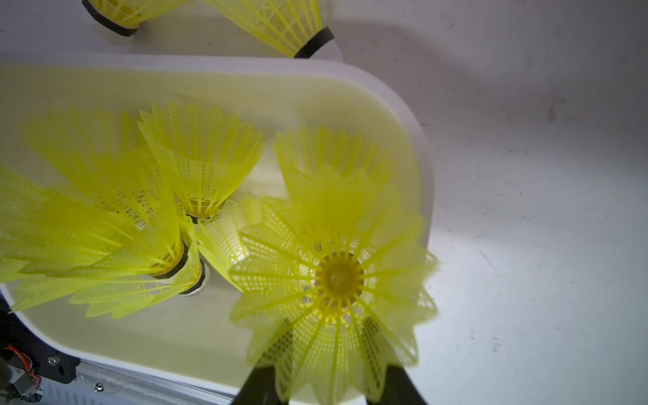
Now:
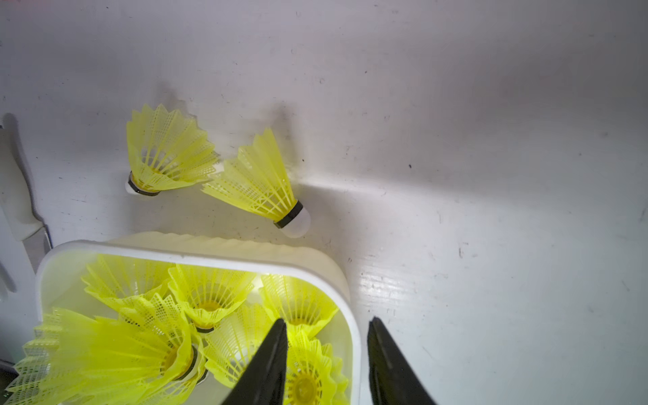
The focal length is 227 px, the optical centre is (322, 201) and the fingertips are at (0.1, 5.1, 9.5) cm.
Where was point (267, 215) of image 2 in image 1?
[278, 45]
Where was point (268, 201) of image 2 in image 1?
[276, 14]
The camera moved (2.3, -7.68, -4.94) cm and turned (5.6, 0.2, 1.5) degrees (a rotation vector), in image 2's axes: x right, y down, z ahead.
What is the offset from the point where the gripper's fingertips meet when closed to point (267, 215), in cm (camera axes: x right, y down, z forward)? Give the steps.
In image 1: (278, 45)
Lens distortion: small
With the camera's turn undone = (278, 45) rotated by (-5.6, -0.2, -1.5) degrees = (276, 77)
Shift in y = 77 - 215 = -138 px
Pixels from centre = 77 - 201 = -124 px
Depth = (focal length · move down - pixels from centre · move ahead) / shift = (227 · (-7.68) - (-124) · (-4.94)) / (-138) = (-1743.36 - 612.56) / (-138) = -2355.92 / (-138) = 17.1 cm
Right of the camera = (x - centre x) · depth / focal length = (267 - 322) · 17.1 / 227 = -4.1 cm
Down from the camera = (y - centre y) · depth / focal length = (215 - 201) · 17.1 / 227 = 1.1 cm
From the fingertips = (right, down, depth) - fingertips = (-4.1, 1.1, 17.1) - (0.1, 5.1, 9.5) = (-4.2, -4.0, 7.6) cm
Between the fingers? no
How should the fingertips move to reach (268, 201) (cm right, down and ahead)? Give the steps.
In image 1: (276, 14)
Lens distortion: small
With the camera's turn undone = (276, 14) rotated by (-5.6, -0.2, -1.5) degrees = (274, 50)
Shift in y = 50 - 201 = -151 px
Pixels from centre = 50 - 201 = -151 px
Depth = (focal length · move down - pixels from centre · move ahead) / shift = (227 · (-7.68) - (-151) · (-4.94)) / (-151) = (-1743.36 - 745.94) / (-151) = -2489.3 / (-151) = 16.5 cm
Right of the camera = (x - centre x) · depth / focal length = (268 - 322) · 16.5 / 227 = -3.9 cm
Down from the camera = (y - centre y) · depth / focal length = (201 - 201) · 16.5 / 227 = 0.0 cm
From the fingertips = (right, down, depth) - fingertips = (-3.9, 0.0, 16.5) - (0.1, 5.1, 9.5) = (-4.0, -5.1, 7.0) cm
Between the fingers? no
